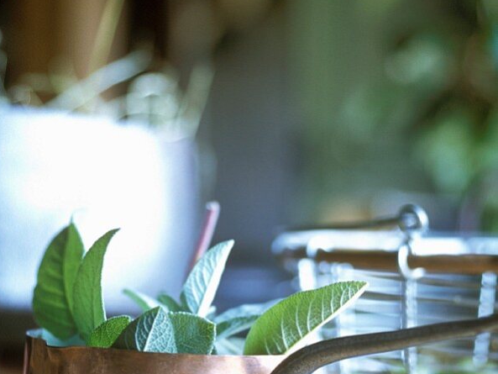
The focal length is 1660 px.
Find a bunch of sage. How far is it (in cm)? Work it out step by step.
Pixel: (169, 313)
Edges: (34, 294), (330, 319)
Size in pixels = √((330 - 34)² + (319 - 294)²) = 297 px
Real size ≈ 9.9 cm
Distance from the camera = focal length × real size / size in pixels = 1660 × 9.9 / 297 = 55.3 cm
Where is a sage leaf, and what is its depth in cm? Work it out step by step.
Pixel: (298, 317)
Edges: (244, 350), (365, 282)
Size in pixels = √((365 - 244)² + (350 - 282)²) = 139 px
Real size ≈ 4.5 cm
Distance from the camera = focal length × real size / size in pixels = 1660 × 4.5 / 139 = 53.7 cm
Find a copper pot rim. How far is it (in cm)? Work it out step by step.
Pixel: (145, 355)
Edges: (30, 344), (282, 360)
Size in pixels = √((282 - 30)² + (360 - 344)²) = 253 px
Real size ≈ 8.1 cm
Distance from the camera = focal length × real size / size in pixels = 1660 × 8.1 / 253 = 53.1 cm
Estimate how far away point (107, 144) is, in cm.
73.6
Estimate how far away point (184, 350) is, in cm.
54.1
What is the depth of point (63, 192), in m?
0.73
